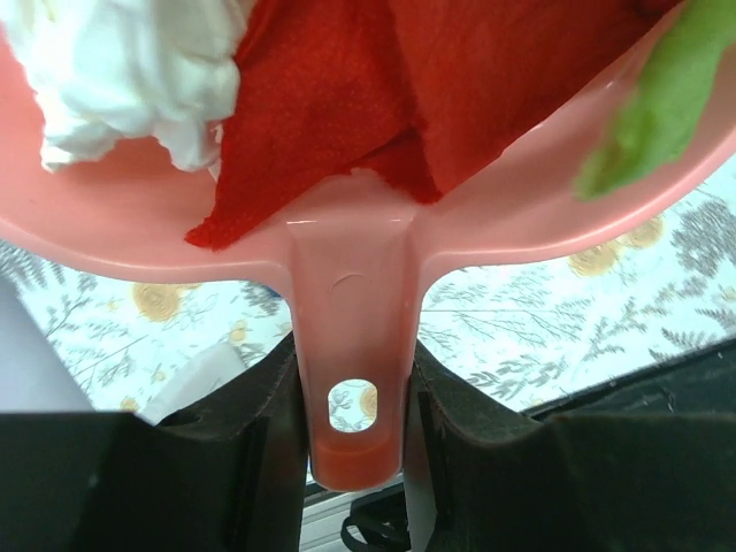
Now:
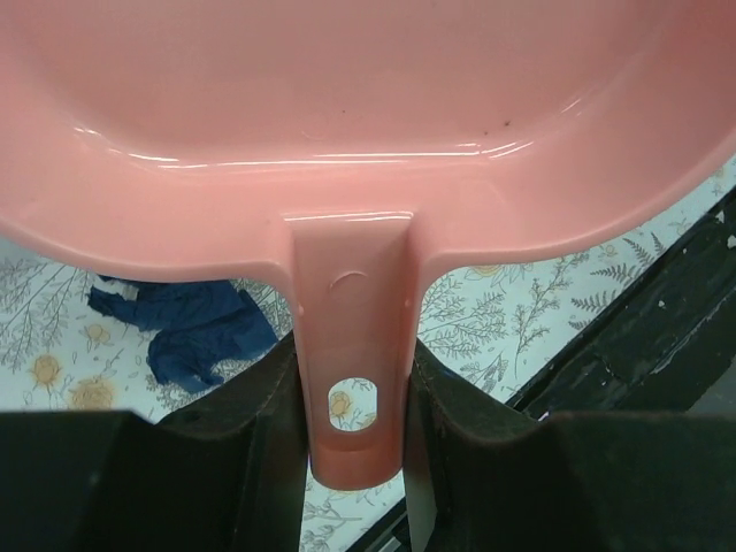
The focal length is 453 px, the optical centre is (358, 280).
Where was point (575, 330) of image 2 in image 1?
[652, 359]
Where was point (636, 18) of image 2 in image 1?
out of view
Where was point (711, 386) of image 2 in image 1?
out of view
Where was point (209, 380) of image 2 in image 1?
hidden
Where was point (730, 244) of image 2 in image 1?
out of view
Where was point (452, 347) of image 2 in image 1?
[520, 334]
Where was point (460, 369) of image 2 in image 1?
[520, 356]
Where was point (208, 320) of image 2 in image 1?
hidden
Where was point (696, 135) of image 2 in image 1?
out of view
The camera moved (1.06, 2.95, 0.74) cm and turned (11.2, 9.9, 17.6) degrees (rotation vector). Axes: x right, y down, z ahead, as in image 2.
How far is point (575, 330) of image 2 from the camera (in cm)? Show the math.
Same point in image 1: (652, 359)
Lens distortion: small
With the camera's turn undone = (652, 359) rotated by (-11.2, -9.9, -17.6) degrees = (581, 363)
Disparity in y = 363 - 330 = 33 px
Pixels from centre = 363 - 280 = 83 px
Depth = (focal length * move down - pixels from centre * move ahead) / disparity = (453 * 2.95 - 83 * 0.74) / 33 = (1336.35 - 61.42) / 33 = 1274.93 / 33 = 38.6 cm
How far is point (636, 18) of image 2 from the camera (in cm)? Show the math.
Same point in image 1: out of view, so can't triangulate
Depth by eye ~ 8.4 cm
